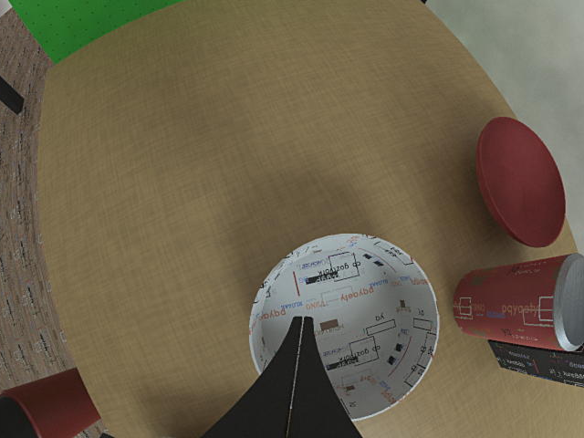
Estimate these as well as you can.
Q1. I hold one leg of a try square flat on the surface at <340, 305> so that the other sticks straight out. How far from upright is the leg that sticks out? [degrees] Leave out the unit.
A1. 0

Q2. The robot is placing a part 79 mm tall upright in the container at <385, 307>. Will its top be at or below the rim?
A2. nope

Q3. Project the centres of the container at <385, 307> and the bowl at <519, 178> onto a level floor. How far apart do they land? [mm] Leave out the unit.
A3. 240

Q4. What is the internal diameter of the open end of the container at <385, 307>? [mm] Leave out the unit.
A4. 120

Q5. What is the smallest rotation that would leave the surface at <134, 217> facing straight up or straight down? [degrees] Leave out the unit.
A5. 0

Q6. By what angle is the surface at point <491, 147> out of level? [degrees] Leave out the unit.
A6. 35

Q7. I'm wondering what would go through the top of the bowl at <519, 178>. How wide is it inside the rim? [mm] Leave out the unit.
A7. 142

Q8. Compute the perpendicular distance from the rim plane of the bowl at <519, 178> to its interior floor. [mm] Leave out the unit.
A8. 39

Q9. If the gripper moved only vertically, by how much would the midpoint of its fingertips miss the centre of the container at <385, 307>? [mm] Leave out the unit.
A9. 34

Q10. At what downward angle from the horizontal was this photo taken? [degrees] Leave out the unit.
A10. 76

